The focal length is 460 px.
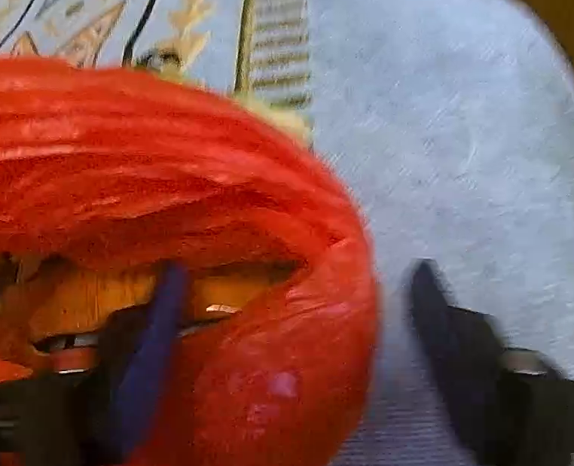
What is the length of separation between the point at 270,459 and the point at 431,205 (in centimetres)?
8.8

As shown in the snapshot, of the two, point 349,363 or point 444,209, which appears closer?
point 349,363

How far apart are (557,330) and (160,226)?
107 mm

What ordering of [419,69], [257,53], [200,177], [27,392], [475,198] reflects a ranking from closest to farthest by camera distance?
1. [27,392]
2. [200,177]
3. [475,198]
4. [419,69]
5. [257,53]

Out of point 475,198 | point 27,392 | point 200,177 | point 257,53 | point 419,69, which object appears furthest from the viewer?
point 257,53

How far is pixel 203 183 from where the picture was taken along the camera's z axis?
0.093 metres

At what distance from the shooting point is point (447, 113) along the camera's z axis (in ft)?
0.483

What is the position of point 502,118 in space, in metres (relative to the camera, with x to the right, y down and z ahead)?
(0.072, -0.036, 0.140)

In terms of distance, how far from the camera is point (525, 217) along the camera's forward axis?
0.410 feet

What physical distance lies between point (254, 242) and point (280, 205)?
14mm

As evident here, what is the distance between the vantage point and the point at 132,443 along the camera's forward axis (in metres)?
0.072

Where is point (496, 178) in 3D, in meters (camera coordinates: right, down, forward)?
(0.065, -0.015, 0.133)

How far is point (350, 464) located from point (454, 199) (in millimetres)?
83

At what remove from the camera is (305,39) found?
0.176 metres

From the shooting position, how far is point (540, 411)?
0.066 meters

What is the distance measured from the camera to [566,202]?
0.398 feet

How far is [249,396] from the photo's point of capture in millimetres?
80

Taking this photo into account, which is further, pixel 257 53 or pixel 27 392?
pixel 257 53

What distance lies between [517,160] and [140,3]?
20.7 cm

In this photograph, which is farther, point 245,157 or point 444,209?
point 444,209

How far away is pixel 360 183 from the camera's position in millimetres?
146

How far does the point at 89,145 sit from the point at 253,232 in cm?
4.1

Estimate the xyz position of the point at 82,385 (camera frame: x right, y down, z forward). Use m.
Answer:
(-0.035, 0.028, 0.073)
